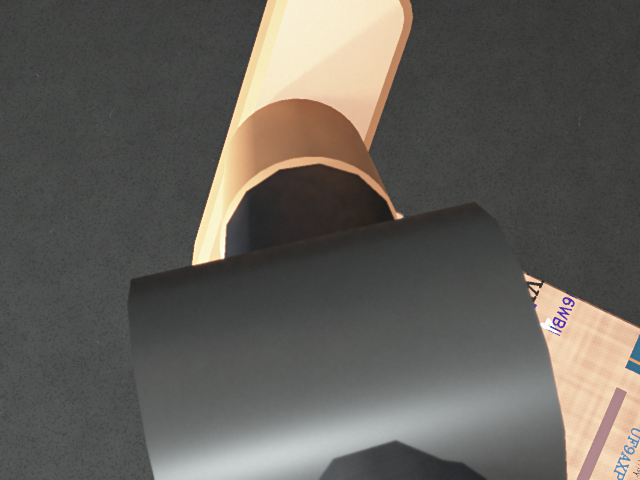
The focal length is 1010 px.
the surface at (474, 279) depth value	14 centimeters.
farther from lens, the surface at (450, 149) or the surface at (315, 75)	The surface at (450, 149).
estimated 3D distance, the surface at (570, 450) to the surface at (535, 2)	106 centimeters.
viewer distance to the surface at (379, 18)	28 centimeters.
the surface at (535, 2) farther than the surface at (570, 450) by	93 centimeters.
